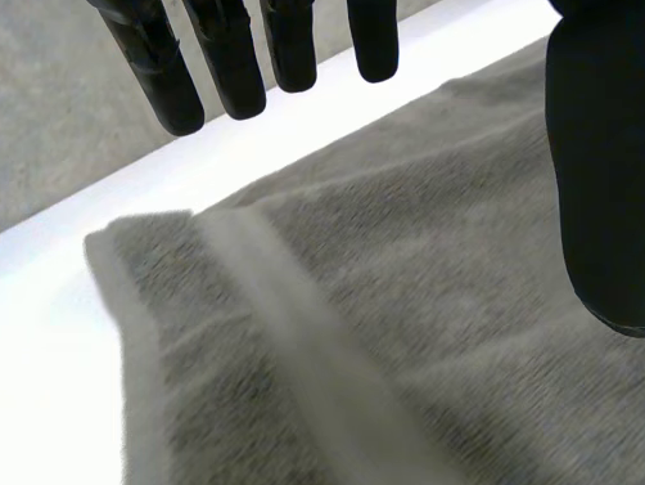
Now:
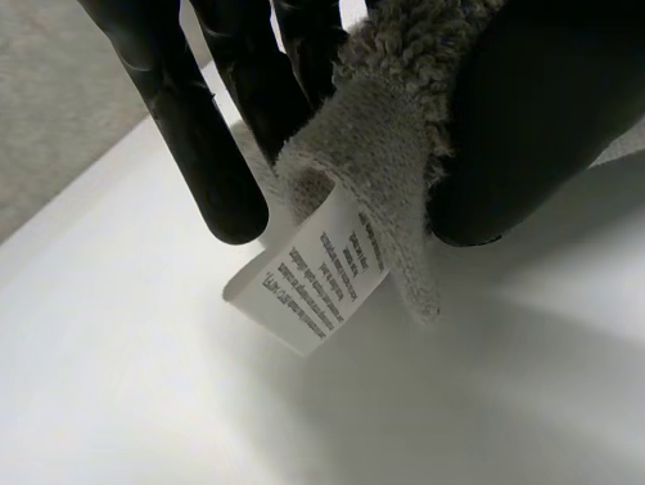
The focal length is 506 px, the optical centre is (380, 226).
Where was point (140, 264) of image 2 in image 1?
[22, 367]
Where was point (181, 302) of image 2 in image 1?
[39, 433]
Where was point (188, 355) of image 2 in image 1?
out of view
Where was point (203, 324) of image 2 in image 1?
[48, 471]
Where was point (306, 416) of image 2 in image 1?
out of view
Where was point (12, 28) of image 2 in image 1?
out of view
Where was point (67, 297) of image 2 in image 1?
out of view
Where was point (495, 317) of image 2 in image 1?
out of view
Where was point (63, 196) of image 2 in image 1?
out of view
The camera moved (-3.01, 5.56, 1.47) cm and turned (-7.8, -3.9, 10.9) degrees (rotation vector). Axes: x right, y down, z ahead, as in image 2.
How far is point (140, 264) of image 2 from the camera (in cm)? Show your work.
In image 1: (22, 367)
Lens distortion: small
Corrected for the turn = (22, 367) rotated by (7.8, 3.9, -10.9) degrees = (106, 348)
Disparity in y = 348 − 264 = 84 px
Pixels from centre = 348 − 226 = 122 px
Depth = (focal length × move down − pixels from centre × move ahead) ÷ disparity = (506 × 5.56 − 122 × 1.47) ÷ 84 = (2813.36 − 179.34) ÷ 84 = 2634.02 ÷ 84 = 31.4 cm
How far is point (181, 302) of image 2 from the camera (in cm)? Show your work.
In image 1: (39, 433)
Lens distortion: small
Corrected for the turn = (39, 433) rotated by (7.8, 3.9, -10.9) degrees = (137, 402)
Disparity in y = 402 − 302 = 100 px
Pixels from centre = 402 − 226 = 176 px
Depth = (focal length × move down − pixels from centre × move ahead) ÷ disparity = (506 × 5.56 − 176 × 1.47) ÷ 100 = (2813.36 − 258.72) ÷ 100 = 2554.64 ÷ 100 = 25.5 cm
